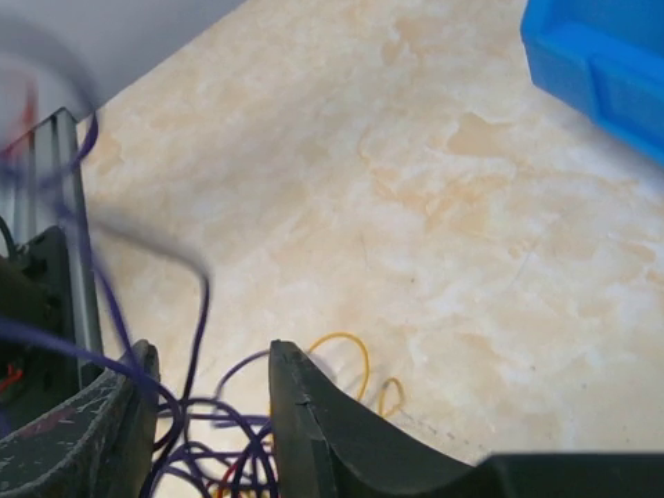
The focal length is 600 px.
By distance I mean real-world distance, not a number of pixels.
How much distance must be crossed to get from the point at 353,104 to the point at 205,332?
0.575 feet

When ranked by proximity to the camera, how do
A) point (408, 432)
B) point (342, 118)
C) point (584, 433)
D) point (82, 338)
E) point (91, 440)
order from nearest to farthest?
point (91, 440) → point (584, 433) → point (408, 432) → point (82, 338) → point (342, 118)

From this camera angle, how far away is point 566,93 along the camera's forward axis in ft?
0.91

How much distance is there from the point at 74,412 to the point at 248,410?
195mm

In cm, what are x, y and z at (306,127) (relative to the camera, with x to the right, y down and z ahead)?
(-1.8, -7.9, 39.7)

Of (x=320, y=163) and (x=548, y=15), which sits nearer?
(x=548, y=15)

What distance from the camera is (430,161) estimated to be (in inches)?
13.05

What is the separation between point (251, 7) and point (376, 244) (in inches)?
13.25

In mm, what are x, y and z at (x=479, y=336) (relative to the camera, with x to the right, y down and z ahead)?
(59, 36, 257)

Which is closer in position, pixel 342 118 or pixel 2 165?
pixel 342 118

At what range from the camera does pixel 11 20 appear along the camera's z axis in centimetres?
53.0

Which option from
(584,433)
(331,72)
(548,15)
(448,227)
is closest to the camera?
(584,433)

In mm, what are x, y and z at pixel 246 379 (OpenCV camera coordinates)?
(-42, 64, 290)

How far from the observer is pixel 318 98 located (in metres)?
0.41

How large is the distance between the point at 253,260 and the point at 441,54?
172 mm

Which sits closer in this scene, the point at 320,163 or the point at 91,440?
the point at 91,440

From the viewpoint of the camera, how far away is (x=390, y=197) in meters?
0.33

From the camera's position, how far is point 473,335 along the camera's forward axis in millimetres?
259

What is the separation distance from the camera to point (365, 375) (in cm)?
26.7

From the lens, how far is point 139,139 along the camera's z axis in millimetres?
488

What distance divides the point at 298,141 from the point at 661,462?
36.6 cm

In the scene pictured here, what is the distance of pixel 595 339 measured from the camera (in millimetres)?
239

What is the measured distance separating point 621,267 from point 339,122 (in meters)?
0.19
